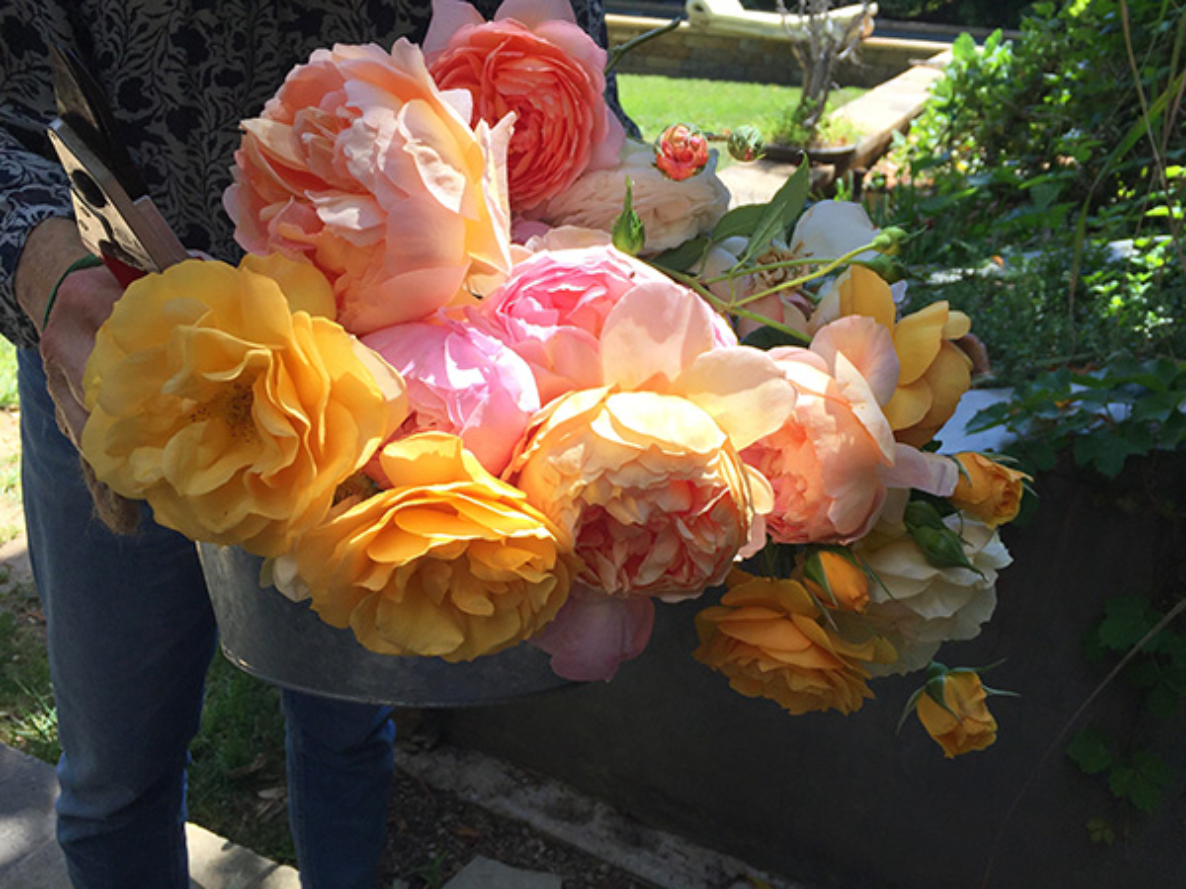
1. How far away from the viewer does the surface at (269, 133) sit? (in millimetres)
Roughly 797 millimetres from the viewpoint.
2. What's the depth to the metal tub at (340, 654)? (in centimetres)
85.7 centimetres, roughly.
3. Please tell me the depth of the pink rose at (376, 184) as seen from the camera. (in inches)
Somewhere near 30.2 inches.
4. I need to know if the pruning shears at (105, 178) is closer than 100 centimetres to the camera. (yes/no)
yes
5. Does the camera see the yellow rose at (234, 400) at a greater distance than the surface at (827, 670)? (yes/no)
no
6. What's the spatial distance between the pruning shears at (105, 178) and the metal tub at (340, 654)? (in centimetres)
roughly 26.7 centimetres
